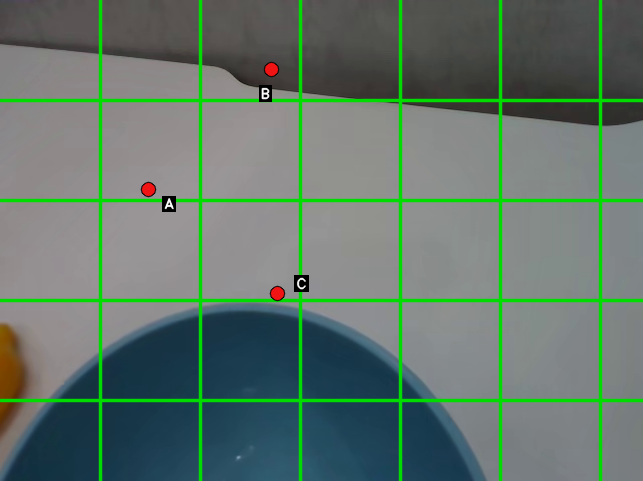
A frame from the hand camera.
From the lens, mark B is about 59.9 centimetres away.
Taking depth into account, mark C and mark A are 17.0 centimetres apart.
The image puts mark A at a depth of 49.5 centimetres.
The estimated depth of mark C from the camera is 39.1 centimetres.
